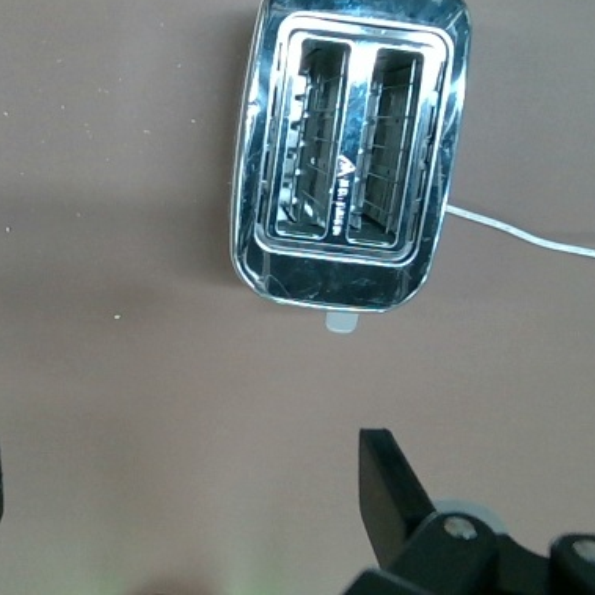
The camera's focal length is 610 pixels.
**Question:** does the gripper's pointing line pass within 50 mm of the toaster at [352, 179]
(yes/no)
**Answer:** No

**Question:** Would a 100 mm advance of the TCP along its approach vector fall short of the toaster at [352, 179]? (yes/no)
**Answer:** Yes

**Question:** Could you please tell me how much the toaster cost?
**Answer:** Sorry, the photo can't show that.

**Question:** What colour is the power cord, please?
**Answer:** The power cord is white.

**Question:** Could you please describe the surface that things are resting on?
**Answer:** It is a plain, smooth, greyish-brown surface with a few small crumb-like specks on it.

